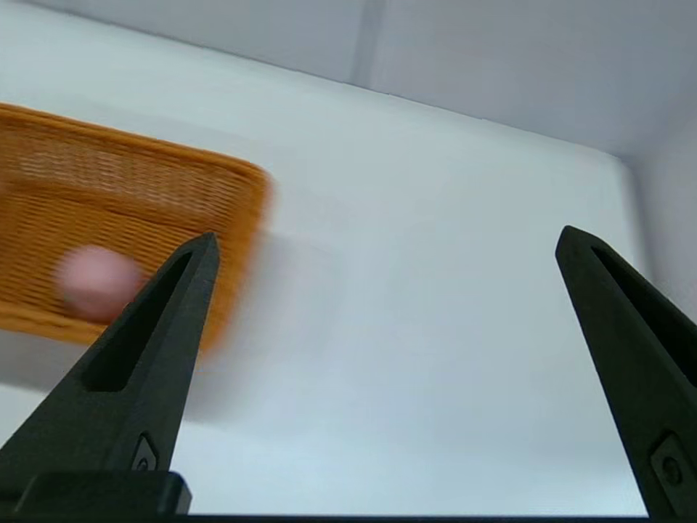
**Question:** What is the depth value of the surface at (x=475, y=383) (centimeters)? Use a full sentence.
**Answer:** The surface at (x=475, y=383) appears at a camera distance of 50.9 cm.

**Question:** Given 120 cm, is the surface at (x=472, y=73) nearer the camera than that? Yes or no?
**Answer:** yes

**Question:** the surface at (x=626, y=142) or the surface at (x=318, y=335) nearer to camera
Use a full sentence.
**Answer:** Between the surface at (x=626, y=142) and the surface at (x=318, y=335), the lens is nearest to the surface at (x=318, y=335).

